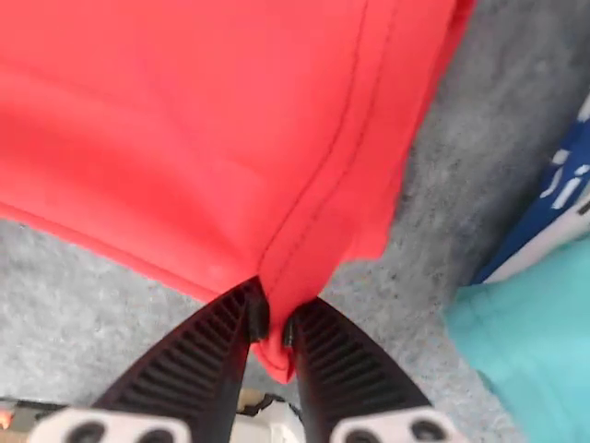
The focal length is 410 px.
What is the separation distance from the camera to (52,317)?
0.235 metres

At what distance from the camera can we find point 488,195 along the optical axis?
0.175 meters

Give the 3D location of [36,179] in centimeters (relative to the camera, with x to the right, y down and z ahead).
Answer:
(-11.0, -1.7, 17.1)

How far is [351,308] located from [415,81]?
11.9 cm

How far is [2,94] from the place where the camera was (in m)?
0.155

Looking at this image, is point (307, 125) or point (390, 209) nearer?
point (307, 125)

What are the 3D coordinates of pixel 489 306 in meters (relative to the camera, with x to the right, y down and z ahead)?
(0.061, 0.028, 0.139)

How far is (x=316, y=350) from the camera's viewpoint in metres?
0.103

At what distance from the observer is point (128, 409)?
7.7cm

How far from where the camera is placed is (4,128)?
16.1 centimetres

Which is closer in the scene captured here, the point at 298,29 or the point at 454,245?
the point at 298,29

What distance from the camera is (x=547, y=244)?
0.487ft

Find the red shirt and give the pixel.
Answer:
(203, 128)

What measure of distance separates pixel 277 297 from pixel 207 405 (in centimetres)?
4.8

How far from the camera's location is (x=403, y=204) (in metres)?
0.180

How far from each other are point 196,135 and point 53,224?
3.17 inches

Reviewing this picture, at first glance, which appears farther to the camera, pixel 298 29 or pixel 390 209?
pixel 390 209

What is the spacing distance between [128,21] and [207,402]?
0.403ft
